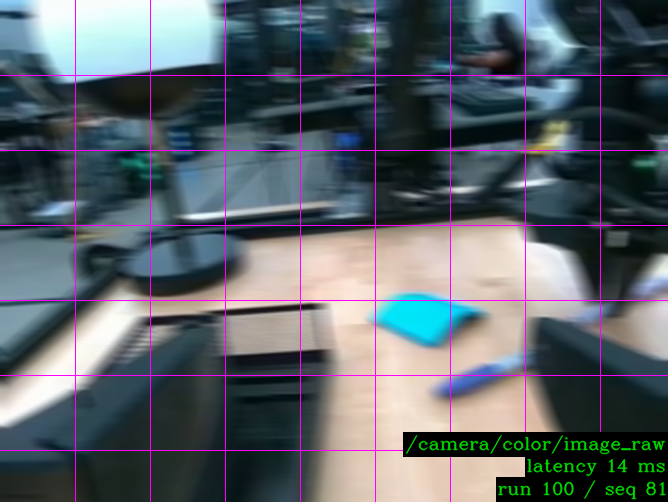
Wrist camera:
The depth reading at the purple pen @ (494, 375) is 15 inches.
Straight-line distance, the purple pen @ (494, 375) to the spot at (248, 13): 45 inches.
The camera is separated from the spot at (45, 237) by 170 inches.
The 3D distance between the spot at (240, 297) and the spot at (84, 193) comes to 184 inches.
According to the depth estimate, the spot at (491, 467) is 12 inches from the camera.
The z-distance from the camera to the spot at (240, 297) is 23 inches.
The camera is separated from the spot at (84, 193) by 184 inches.
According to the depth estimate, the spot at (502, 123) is 47 inches from the camera.
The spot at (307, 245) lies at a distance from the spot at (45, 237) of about 171 inches.
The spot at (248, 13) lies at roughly 49 inches from the camera.
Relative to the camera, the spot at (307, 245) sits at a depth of 29 inches.
